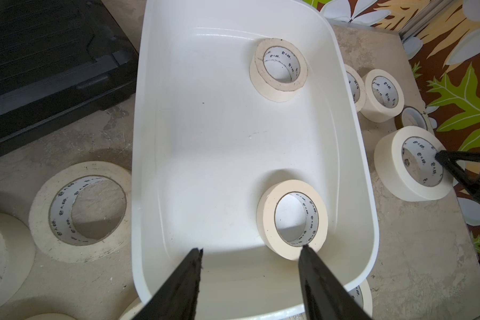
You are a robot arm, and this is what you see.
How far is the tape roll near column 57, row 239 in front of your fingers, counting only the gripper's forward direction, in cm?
8 centimetres
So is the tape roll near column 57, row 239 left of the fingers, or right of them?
Left
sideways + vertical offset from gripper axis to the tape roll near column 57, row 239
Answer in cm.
Left: 23 centimetres and down: 9 centimetres
